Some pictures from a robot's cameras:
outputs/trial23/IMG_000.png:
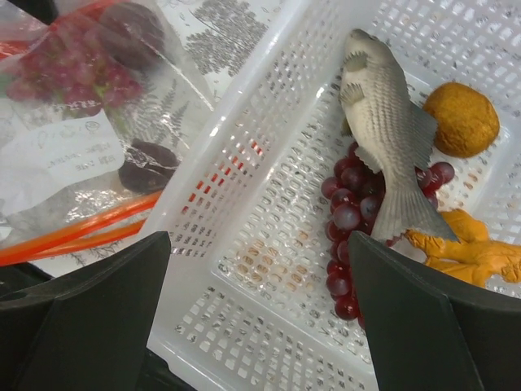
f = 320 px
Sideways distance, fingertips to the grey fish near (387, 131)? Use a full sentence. Lining my fingers up with the grey fish near (387, 131) takes a sideways move of 0.098 meters right.
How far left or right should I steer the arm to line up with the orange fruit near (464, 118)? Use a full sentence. Compared with the fingertips, the orange fruit near (464, 118) sits off to the side by 0.171 meters right.
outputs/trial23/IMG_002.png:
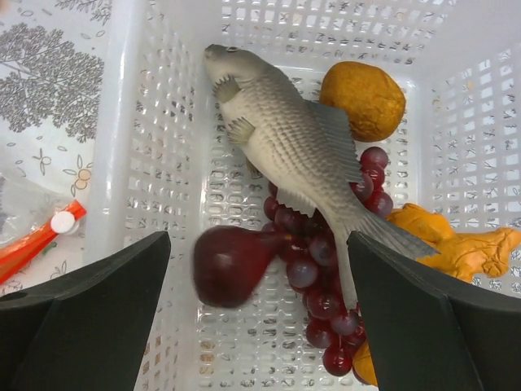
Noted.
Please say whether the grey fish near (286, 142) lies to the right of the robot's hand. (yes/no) yes
